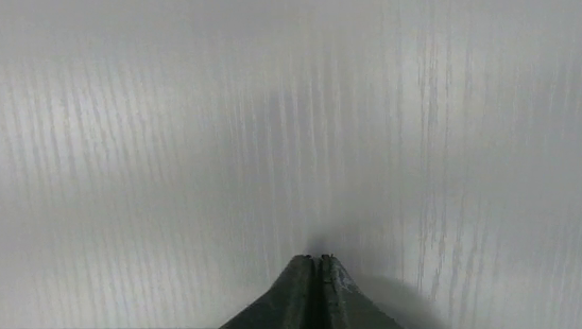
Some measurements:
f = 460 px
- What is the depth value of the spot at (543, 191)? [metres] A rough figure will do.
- 0.15 metres.
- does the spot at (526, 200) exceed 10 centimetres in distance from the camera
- Yes.
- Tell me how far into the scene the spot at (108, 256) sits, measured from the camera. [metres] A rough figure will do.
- 0.16 metres.
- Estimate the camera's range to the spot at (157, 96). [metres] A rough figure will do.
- 0.15 metres.
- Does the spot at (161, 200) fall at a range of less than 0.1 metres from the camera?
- No.
